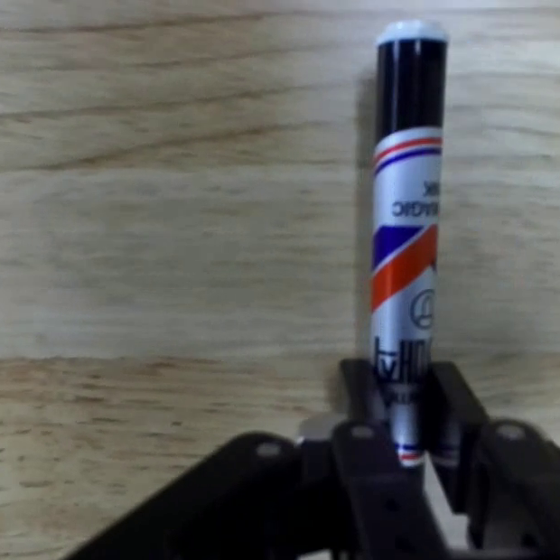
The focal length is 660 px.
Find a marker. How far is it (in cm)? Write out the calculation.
Location: (413, 39)
Opposite edges: (373, 241), (437, 244)
Size in the image = √((437 - 373)² + (244 - 241)²) = 64 px
True size ≈ 1.5 cm
Depth = focal length · true size / size in the image = 660 · 1.5 / 64 = 15.5 cm
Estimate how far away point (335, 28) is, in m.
0.168
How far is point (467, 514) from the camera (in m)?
0.134
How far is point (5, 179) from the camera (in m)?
0.176
